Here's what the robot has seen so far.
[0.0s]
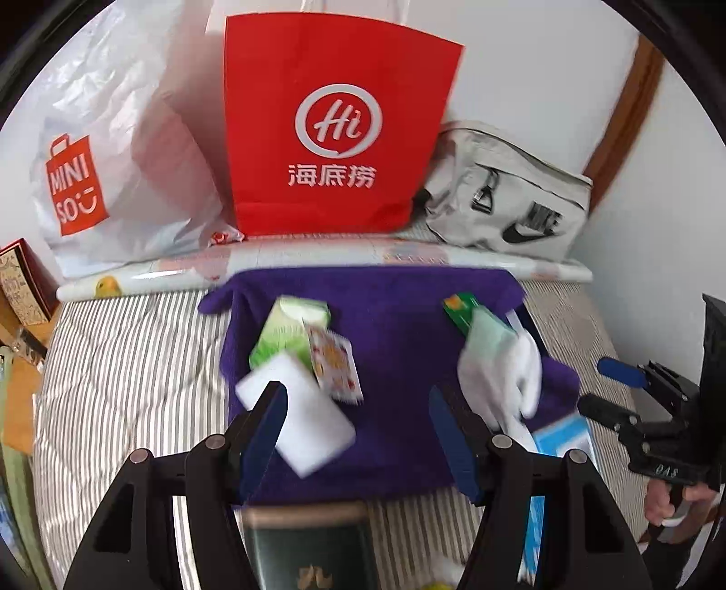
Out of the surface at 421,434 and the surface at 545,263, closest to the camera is the surface at 421,434.
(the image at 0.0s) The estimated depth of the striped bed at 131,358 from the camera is 0.213 m.
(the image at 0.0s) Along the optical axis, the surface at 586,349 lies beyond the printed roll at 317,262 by 0.068 m.
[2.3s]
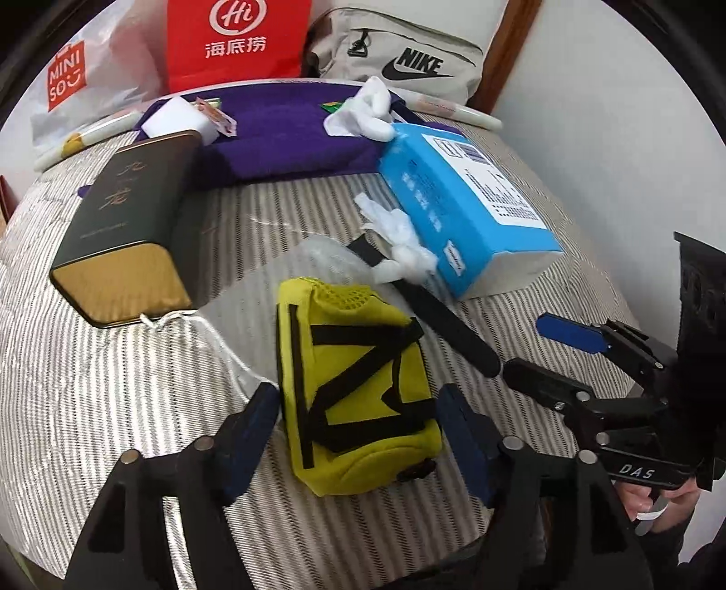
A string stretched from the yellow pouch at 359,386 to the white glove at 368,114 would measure 0.233 m.
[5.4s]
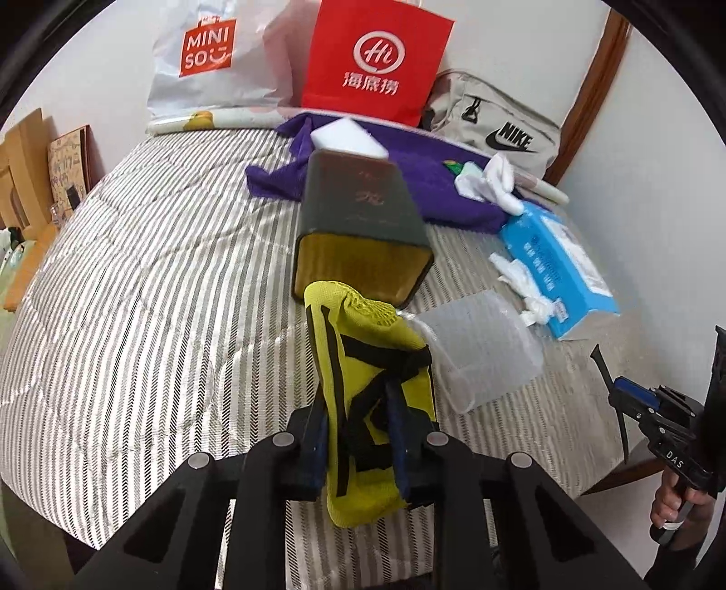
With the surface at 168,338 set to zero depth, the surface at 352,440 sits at -0.049 m.
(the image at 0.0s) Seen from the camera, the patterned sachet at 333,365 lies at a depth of 0.225 m.
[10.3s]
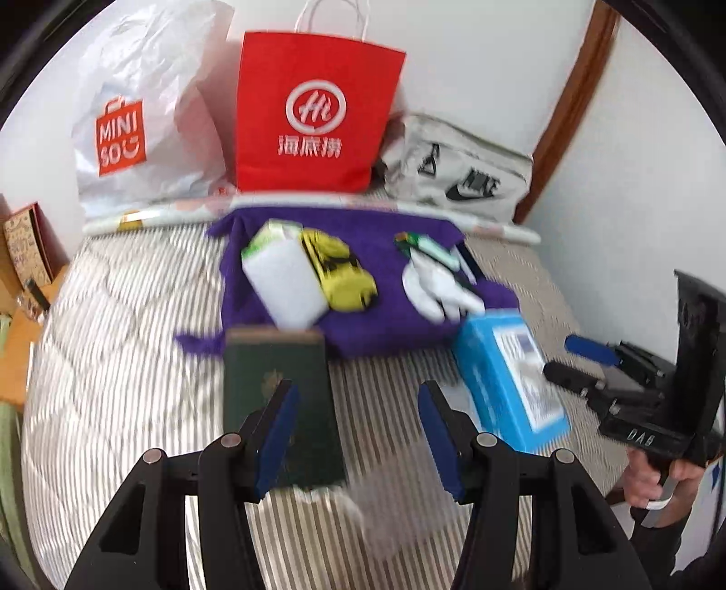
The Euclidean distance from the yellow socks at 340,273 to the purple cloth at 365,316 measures 0.057 m.
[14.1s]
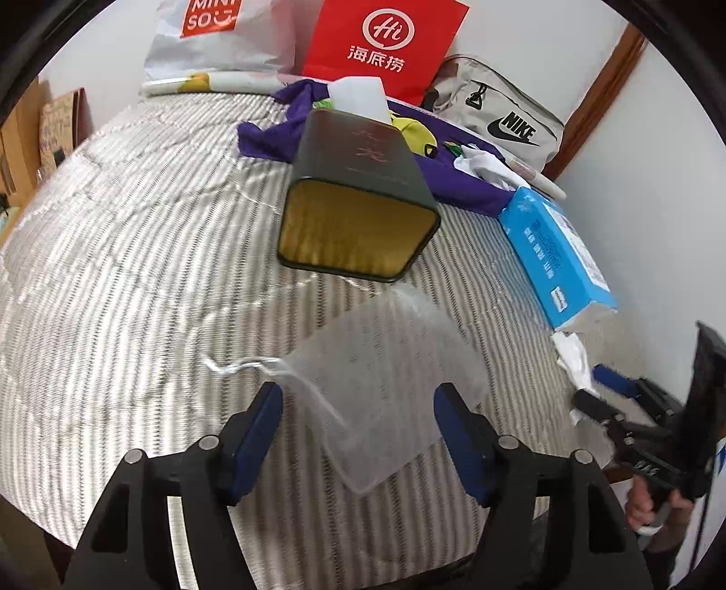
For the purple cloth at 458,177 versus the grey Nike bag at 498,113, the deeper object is the grey Nike bag.
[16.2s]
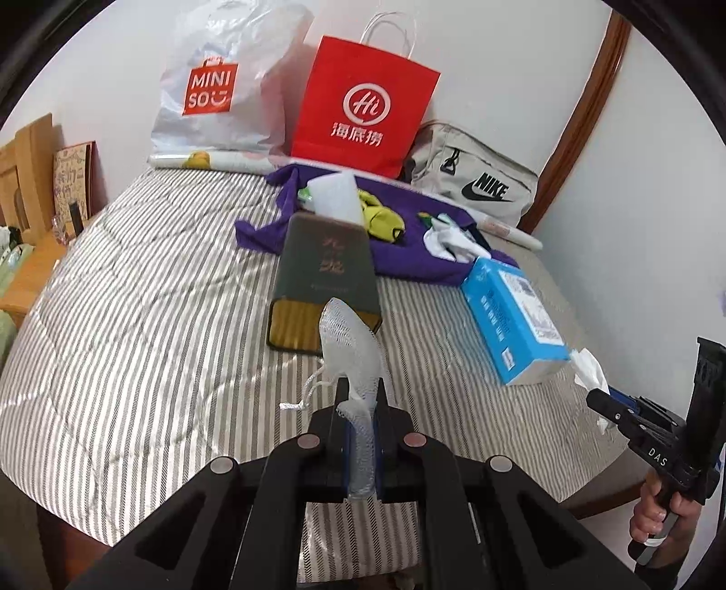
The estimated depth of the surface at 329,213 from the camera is 0.305 m.
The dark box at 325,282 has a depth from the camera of 0.198 m.
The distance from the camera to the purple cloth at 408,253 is 0.313 m.
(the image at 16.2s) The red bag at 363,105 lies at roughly 0.399 m from the camera.
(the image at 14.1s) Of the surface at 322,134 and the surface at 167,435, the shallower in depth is the surface at 167,435.
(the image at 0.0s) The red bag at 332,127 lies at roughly 0.229 m from the camera.
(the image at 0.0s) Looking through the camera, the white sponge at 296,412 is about 0.177 m away.
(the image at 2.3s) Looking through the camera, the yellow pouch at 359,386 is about 0.123 m away.
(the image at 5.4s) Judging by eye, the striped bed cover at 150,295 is 0.157 m from the camera.
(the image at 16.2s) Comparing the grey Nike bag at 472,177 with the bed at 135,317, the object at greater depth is the grey Nike bag.
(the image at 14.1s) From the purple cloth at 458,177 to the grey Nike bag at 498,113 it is 0.338 m.
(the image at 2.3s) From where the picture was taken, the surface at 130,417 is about 0.106 m away.
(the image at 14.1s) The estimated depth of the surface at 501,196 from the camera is 0.263 m.
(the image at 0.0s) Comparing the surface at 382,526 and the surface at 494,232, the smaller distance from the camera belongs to the surface at 382,526.
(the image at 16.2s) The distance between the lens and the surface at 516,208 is 0.556 m.
